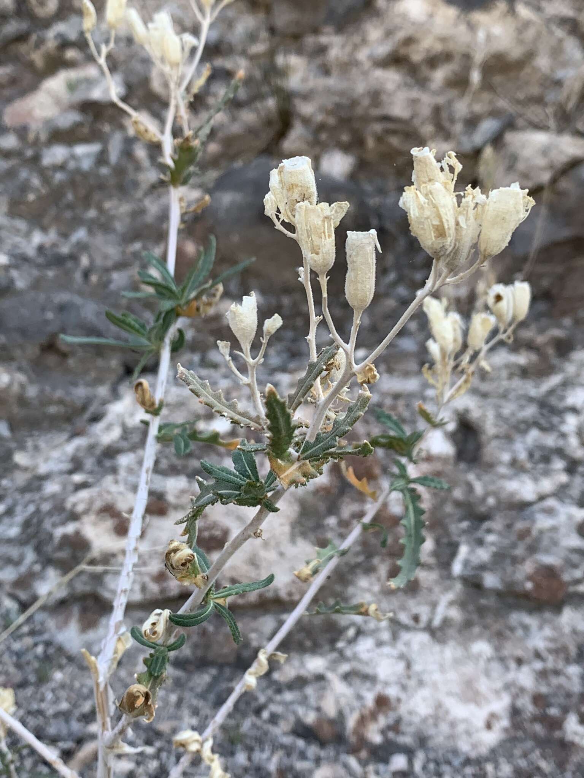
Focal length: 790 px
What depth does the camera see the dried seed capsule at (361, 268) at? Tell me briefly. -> Around 17 cm.
